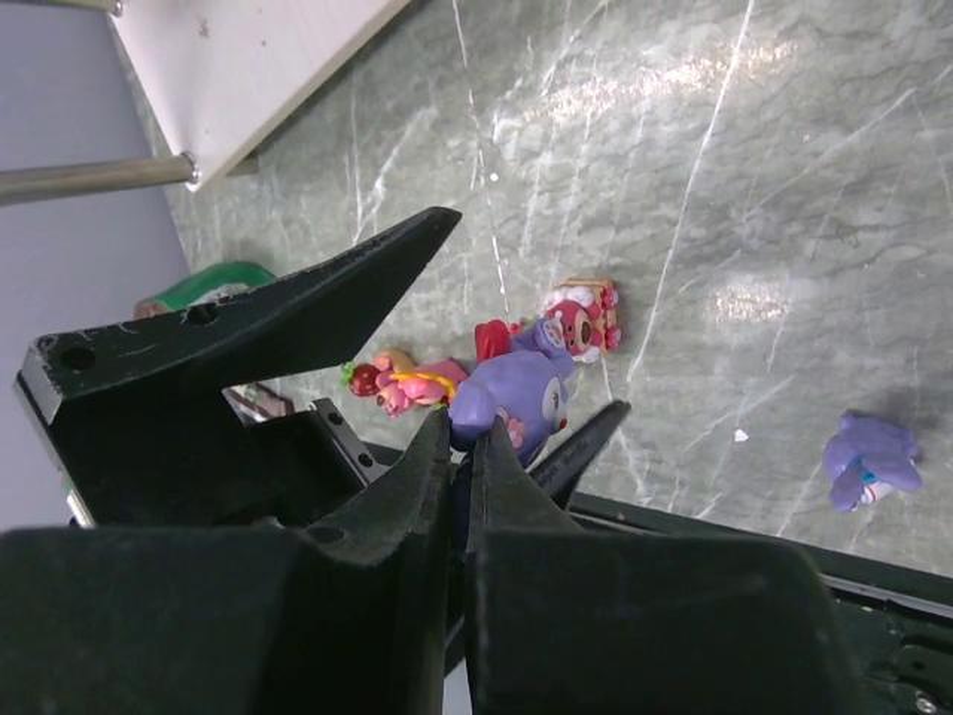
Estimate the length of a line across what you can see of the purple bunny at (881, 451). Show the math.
Real size ≈ 4.9 cm
Opposite edges: (825, 469), (915, 441)
Size in pixels = √((915 - 825)² + (469 - 441)²) = 94 px
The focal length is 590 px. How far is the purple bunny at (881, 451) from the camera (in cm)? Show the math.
Distance from the camera = focal length · real size / size in pixels = 590 · 4.9 / 94 = 30.8 cm
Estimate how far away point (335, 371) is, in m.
0.635
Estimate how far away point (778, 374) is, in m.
0.350
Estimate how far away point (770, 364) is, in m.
0.351
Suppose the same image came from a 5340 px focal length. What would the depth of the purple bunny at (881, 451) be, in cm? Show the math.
Distance from the camera = focal length · real size / size in pixels = 5340 · 4.9 / 94 = 278.4 cm
